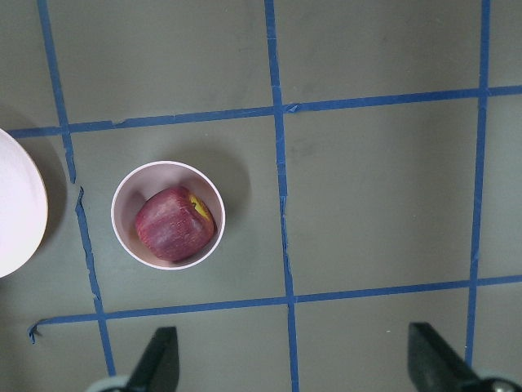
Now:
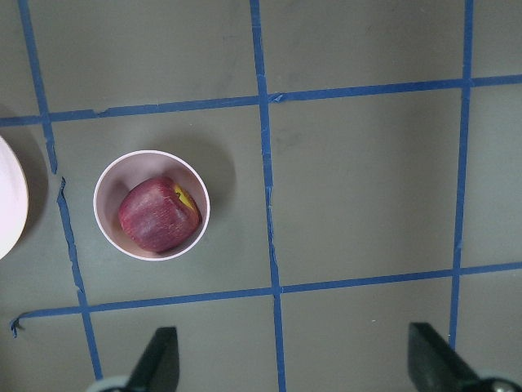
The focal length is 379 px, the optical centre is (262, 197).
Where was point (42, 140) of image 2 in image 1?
[62, 151]
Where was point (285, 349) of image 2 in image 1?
[299, 359]
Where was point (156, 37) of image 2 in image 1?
[173, 50]
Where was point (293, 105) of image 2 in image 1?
[308, 116]
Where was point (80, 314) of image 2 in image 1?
[96, 321]
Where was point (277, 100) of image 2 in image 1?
[292, 111]
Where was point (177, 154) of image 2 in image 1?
[193, 165]
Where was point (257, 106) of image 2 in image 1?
[272, 117]
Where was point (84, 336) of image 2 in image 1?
[100, 343]
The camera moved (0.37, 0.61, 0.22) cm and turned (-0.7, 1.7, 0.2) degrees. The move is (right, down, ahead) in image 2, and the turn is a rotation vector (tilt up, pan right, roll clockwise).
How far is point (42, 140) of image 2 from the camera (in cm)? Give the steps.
In image 1: (62, 151)
Lens distortion: small
Without the rotation = (62, 151) rotated by (0.7, -1.7, -0.2) degrees = (47, 146)
Shift in y = 146 − 140 = 6 px, too small to triangulate
Depth ≈ 42.2 cm
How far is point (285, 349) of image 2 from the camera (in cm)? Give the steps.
In image 1: (299, 359)
Lens distortion: small
Without the rotation = (299, 359) rotated by (0.7, -1.7, -0.2) degrees = (288, 353)
Shift in y = 353 − 349 = 4 px, too small to triangulate
Depth ≈ 50.4 cm
